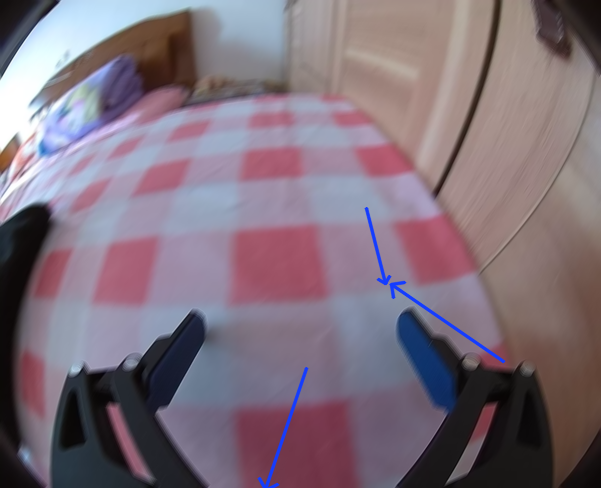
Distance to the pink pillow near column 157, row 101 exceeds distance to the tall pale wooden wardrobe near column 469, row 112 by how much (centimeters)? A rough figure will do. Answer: 71 cm behind.
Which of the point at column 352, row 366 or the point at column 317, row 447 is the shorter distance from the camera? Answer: The point at column 317, row 447, by the look of it.
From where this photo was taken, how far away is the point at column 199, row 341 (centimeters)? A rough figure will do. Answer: Close to 10 cm.
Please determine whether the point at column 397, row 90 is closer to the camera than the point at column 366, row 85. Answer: Yep.
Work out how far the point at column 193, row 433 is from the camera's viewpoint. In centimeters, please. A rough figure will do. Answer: Its depth is about 8 cm.
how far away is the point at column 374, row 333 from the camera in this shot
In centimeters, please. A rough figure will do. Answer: The camera is 12 cm from the point at column 374, row 333.
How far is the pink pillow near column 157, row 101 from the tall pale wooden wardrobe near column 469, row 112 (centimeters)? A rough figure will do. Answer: Roughly 131 cm.
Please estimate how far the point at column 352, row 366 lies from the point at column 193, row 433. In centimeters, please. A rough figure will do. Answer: Best guess: 9 cm.
